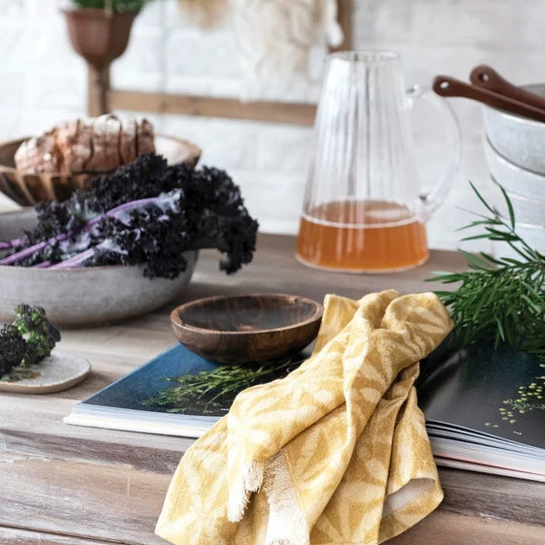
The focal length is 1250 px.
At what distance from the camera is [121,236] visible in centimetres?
101

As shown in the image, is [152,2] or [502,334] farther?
[152,2]

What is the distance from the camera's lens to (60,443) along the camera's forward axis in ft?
2.78

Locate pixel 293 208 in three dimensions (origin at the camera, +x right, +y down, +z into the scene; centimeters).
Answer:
(4, -13, 247)

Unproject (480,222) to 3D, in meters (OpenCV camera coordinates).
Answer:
(0.17, -0.04, 1.00)

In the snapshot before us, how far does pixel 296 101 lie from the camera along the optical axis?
240 centimetres

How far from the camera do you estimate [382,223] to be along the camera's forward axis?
1.17m

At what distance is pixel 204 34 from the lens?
2.39 meters

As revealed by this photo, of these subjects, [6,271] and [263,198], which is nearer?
[6,271]

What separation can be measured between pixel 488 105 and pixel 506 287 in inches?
8.0

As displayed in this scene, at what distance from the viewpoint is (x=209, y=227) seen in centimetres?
105

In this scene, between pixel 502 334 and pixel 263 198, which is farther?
pixel 263 198

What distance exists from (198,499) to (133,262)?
0.29m

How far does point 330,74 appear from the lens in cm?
115

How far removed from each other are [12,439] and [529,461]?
1.13 ft

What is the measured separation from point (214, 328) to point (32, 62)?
1.78m

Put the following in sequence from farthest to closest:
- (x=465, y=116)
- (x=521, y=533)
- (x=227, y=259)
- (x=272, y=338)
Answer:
(x=465, y=116), (x=227, y=259), (x=272, y=338), (x=521, y=533)

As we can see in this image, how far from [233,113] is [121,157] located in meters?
1.23

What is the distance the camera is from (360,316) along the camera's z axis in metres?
0.86

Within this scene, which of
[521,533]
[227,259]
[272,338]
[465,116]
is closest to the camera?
[521,533]

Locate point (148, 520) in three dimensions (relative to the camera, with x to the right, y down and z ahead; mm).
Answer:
(-78, 156, 822)

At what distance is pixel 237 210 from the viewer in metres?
1.07

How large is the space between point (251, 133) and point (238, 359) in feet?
5.25
